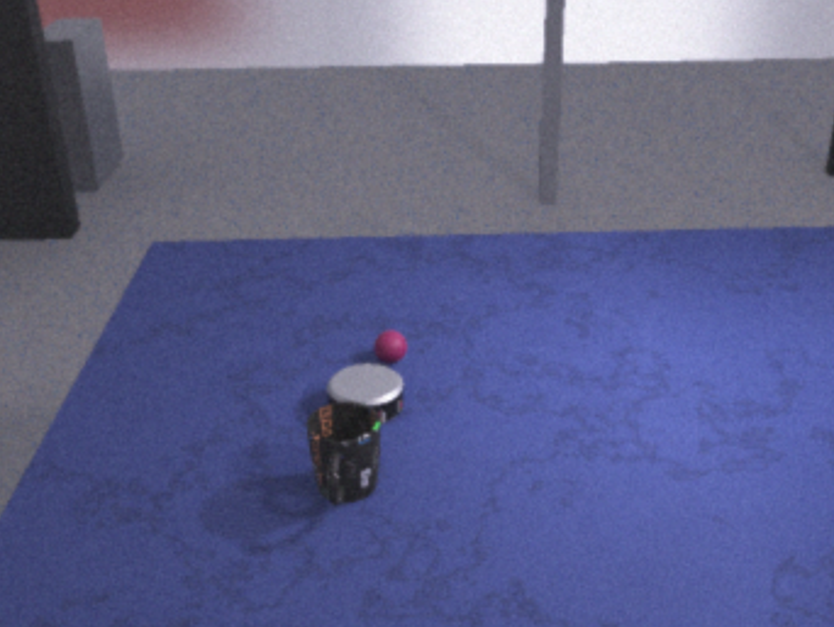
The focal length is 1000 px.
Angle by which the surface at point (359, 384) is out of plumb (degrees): 90
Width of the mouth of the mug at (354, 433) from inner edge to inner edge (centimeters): 6.6
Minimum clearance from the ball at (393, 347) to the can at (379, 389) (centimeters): 4.3
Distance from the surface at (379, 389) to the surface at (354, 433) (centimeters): 9.5
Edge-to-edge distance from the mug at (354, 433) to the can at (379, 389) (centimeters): 6.3
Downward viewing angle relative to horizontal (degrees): 28
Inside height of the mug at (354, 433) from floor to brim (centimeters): 7.4
